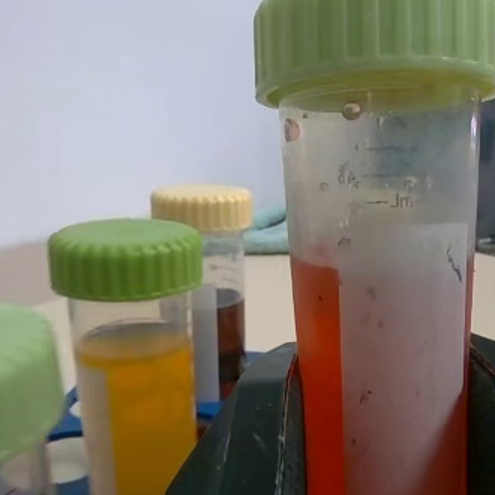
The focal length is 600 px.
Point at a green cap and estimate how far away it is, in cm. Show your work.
Location: (107, 260)
Endpoints: (50, 260), (200, 260)
Apparent size = 200 - 50 = 150 px
Physical size ≈ 3.3 cm
Distance = focal length * physical size / apparent size = 600 * 3.3 / 150 = 13.2 cm
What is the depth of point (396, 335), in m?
0.077
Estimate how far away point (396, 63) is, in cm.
6.9
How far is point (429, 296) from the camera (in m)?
0.076
